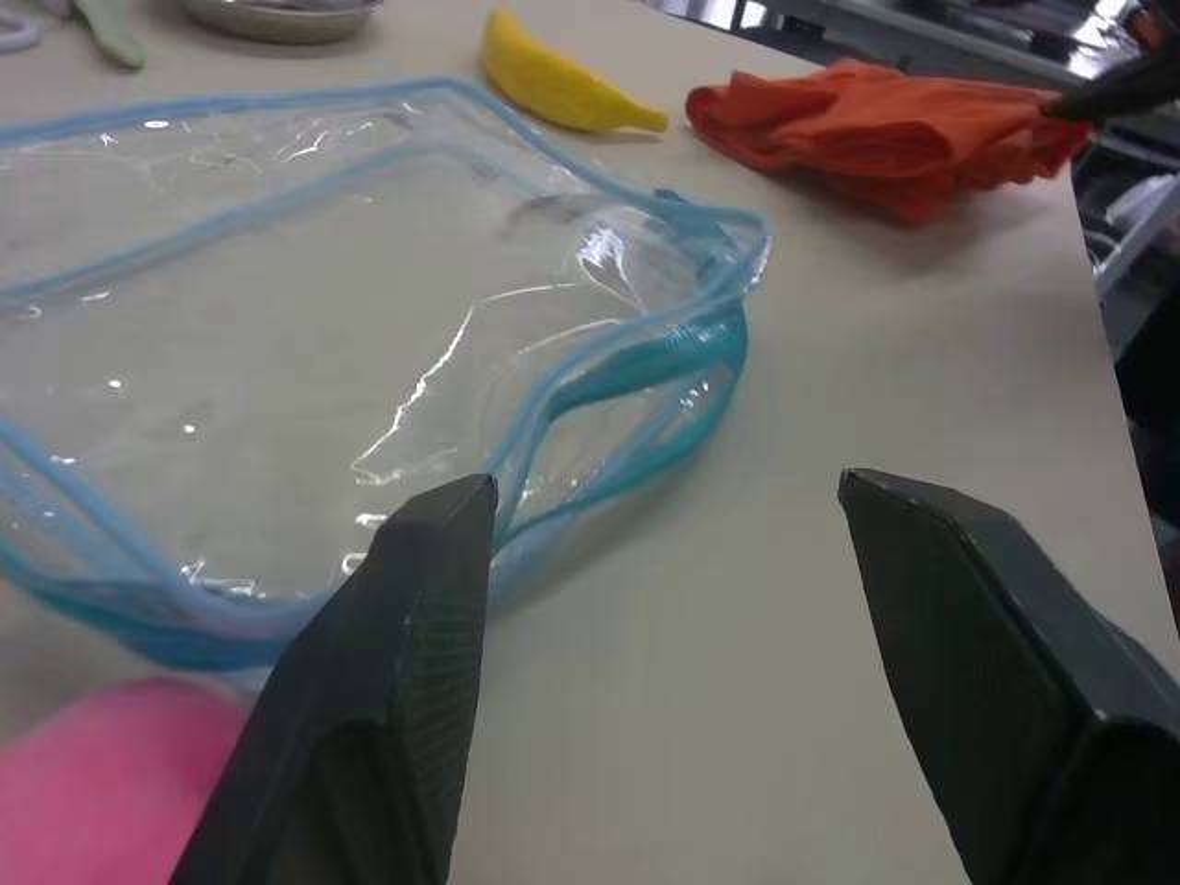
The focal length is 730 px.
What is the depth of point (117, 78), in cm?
36.9
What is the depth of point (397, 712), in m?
0.06
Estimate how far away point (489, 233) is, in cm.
31.5
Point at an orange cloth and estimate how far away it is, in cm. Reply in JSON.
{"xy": [904, 142], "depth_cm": 39.6}
